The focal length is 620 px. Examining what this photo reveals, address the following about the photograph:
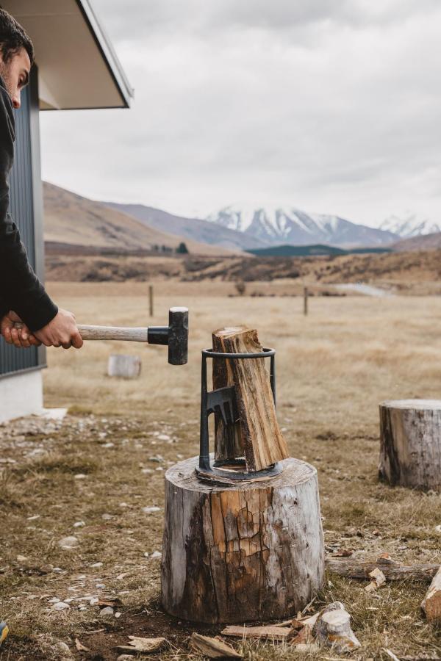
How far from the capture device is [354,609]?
10.6ft

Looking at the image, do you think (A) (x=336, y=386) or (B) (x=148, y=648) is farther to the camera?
(A) (x=336, y=386)

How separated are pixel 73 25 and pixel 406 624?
7.39 metres

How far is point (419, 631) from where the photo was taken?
2969 mm

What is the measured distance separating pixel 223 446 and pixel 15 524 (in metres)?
2.37

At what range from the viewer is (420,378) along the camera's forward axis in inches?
505

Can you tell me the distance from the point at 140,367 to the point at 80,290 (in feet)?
152

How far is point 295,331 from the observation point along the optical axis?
2141cm

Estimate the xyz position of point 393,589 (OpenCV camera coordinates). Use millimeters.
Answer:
(971, 1454, 3477)

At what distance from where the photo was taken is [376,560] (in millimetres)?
3711

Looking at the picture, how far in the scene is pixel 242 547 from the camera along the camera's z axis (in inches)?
125

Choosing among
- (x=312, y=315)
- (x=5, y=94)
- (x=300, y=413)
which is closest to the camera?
(x=5, y=94)

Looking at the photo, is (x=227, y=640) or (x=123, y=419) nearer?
(x=227, y=640)

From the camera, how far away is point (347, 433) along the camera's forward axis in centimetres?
827

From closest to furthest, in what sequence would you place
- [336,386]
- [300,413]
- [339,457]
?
[339,457] → [300,413] → [336,386]

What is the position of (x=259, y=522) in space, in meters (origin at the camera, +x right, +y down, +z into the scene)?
(0.20, 0.99, 3.18)

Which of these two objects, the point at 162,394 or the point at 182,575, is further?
the point at 162,394

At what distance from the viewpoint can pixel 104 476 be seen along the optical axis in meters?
6.37

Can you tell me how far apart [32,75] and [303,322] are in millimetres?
17437

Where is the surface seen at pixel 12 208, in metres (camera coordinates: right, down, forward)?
(-2.81, -1.65, 8.34)

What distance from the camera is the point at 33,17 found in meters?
7.33

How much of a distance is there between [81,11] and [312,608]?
6.88 metres

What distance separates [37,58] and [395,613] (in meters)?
8.15
